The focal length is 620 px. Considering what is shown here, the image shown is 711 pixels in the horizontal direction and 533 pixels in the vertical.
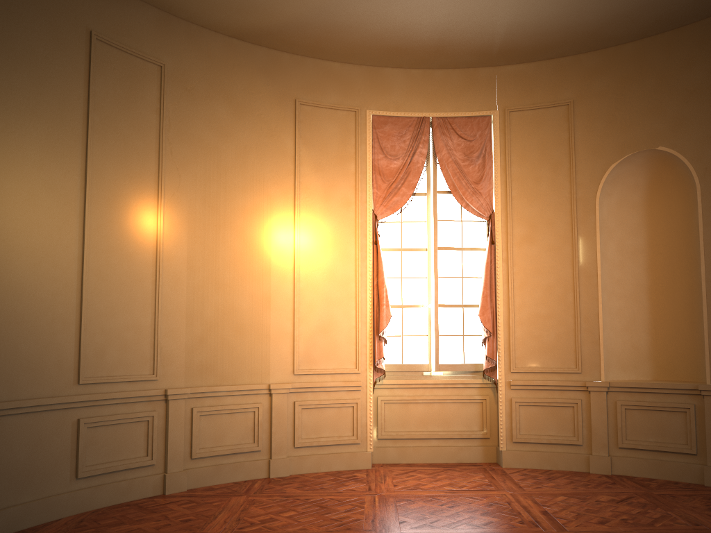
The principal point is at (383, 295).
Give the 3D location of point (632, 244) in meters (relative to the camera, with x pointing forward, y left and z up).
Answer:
(6.39, -2.57, 0.52)

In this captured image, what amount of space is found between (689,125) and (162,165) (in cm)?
485

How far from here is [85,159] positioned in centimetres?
485

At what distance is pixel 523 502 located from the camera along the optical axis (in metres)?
4.89

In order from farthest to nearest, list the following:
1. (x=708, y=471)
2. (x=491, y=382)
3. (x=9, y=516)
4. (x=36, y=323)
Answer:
(x=491, y=382), (x=708, y=471), (x=36, y=323), (x=9, y=516)

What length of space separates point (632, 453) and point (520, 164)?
311 centimetres

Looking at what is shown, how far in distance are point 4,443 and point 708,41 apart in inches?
262

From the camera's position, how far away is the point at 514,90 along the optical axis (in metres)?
6.60

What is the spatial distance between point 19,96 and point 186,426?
9.58ft

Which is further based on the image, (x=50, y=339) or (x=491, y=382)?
(x=491, y=382)

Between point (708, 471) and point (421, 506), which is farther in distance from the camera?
point (708, 471)

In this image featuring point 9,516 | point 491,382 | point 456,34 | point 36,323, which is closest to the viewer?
point 9,516

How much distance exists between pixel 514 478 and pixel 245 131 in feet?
13.8

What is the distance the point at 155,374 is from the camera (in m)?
5.26

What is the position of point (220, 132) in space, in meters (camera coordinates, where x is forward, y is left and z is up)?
(5.87, 1.56, 1.55)

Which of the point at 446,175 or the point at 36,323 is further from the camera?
the point at 446,175

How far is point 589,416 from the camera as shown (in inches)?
240

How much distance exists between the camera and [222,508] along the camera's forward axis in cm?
477

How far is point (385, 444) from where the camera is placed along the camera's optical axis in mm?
6585

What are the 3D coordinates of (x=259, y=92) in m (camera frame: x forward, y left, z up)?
(6.15, 1.24, 2.02)

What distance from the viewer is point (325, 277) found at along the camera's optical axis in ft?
20.7

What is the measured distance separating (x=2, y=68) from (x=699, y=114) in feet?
18.8

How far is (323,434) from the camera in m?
6.19
